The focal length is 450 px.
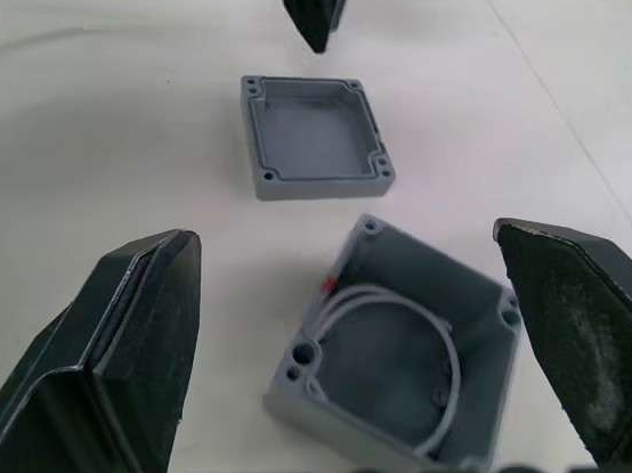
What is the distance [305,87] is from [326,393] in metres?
0.165

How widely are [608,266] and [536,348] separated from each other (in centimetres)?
2.2

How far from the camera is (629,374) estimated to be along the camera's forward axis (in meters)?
0.064

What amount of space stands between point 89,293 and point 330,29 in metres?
0.182

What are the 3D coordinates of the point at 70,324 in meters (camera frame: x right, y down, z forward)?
(-0.034, 0.012, 0.062)

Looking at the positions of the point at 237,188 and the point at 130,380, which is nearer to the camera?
the point at 130,380

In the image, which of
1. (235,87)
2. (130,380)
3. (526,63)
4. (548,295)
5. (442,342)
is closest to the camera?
(130,380)

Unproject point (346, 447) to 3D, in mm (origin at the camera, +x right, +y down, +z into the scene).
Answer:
(10, 70, 150)

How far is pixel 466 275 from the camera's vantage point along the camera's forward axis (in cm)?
18.0

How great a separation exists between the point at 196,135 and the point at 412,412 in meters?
0.160

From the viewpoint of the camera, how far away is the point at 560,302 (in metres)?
0.079

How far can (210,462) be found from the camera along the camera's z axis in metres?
0.145

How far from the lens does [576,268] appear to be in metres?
0.075

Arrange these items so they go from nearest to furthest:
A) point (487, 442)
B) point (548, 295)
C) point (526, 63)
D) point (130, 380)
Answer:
point (130, 380), point (548, 295), point (487, 442), point (526, 63)

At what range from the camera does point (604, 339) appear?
6.8 cm

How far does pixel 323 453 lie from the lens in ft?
0.514

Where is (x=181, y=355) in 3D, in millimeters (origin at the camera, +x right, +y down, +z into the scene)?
(-24, 22, 81)

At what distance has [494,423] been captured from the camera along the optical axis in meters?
0.150

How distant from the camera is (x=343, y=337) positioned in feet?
0.590

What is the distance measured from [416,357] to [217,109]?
6.21 inches

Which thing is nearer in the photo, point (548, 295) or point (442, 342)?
point (548, 295)
